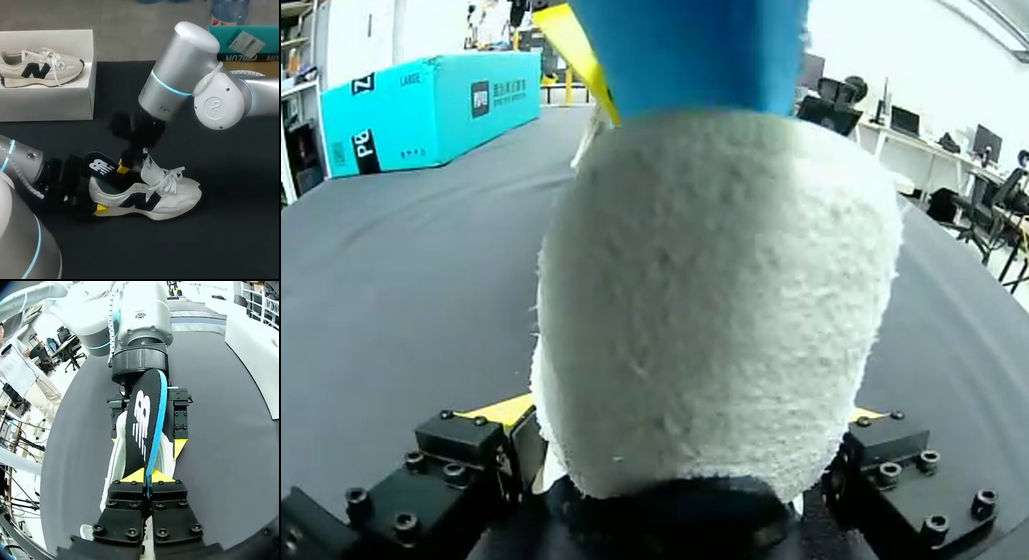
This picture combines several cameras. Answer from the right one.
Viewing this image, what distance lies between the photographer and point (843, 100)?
1745mm

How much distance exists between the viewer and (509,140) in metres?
0.506

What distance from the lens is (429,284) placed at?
0.186 metres

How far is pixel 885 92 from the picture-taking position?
7.547ft

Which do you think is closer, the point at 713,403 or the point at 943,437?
the point at 713,403

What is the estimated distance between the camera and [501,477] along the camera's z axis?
0.220 ft

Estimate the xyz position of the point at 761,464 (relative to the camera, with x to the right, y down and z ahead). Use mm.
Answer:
(19, 34, 54)

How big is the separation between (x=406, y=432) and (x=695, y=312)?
0.138 m

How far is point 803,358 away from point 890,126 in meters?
3.507

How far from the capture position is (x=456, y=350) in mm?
148

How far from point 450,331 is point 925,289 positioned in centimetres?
32.9

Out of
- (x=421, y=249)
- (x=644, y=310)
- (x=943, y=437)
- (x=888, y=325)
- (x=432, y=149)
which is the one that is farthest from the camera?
(x=432, y=149)

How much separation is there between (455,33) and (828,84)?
3.496m

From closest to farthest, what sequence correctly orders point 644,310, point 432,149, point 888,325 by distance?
point 644,310, point 888,325, point 432,149

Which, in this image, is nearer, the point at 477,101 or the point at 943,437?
the point at 943,437

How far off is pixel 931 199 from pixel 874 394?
3.908 metres

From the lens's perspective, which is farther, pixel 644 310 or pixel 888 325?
pixel 888 325

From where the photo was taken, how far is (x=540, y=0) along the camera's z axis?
0.071 metres

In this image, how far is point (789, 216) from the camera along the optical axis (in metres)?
0.044

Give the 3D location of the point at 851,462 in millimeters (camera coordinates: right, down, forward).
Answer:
(44, 43, 62)

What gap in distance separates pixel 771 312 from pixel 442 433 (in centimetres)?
7.4

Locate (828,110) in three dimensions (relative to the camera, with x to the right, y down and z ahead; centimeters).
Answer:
(107.9, -106.7, 178.1)

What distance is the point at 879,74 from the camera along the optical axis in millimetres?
2438
